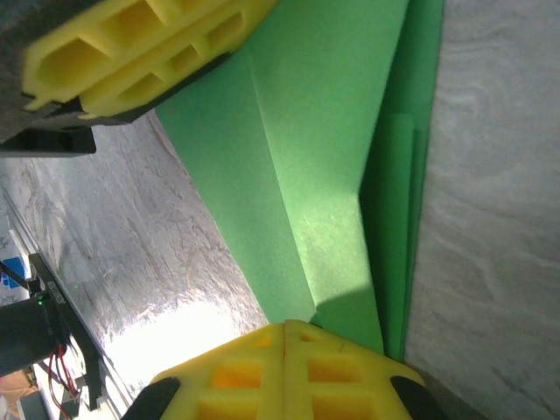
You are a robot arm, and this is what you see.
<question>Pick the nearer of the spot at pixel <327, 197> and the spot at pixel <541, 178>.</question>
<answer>The spot at pixel <541, 178>.</answer>
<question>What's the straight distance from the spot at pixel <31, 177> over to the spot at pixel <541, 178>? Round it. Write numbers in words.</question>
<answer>Forty-two centimetres.</answer>
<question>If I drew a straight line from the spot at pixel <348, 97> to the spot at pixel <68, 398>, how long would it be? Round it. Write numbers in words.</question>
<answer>Forty centimetres.</answer>
